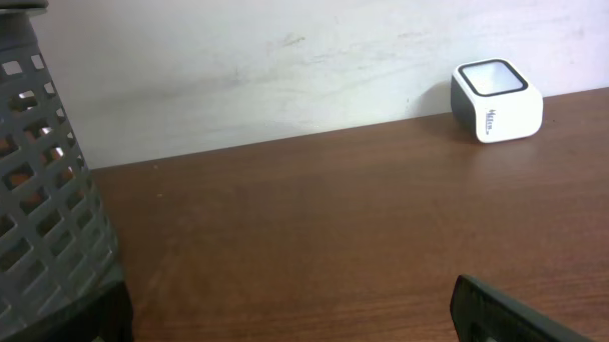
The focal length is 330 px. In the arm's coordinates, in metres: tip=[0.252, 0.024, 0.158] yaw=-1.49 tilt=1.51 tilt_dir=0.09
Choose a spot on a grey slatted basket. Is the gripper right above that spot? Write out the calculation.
Grey slatted basket: at (22, 180)
Spot straight below the gripper: below the image
Gap right in the image ~ -0.221 m
Gap up in the image ~ 0.156 m
Image right, in the arm's axes = (cos(yaw), sin(yaw)) = (cos(-1.49), sin(-1.49)) = (0.081, -0.997)
Image up, in the arm's axes = (-sin(yaw), cos(yaw)) = (0.997, 0.081)
Move = gap right * image right + gap up * image up = -0.221 * (0.081, -0.997) + 0.156 * (0.997, 0.081) = (0.138, 0.233) m
Target = tip + move = (0.252, 0.024) + (0.138, 0.233) = (0.390, 0.257) m
Distance to move = sqrt(0.138**2 + 0.233**2) = 0.271 m
Lined up (within 0.02 m)? 0.271 >= 0.02, so no
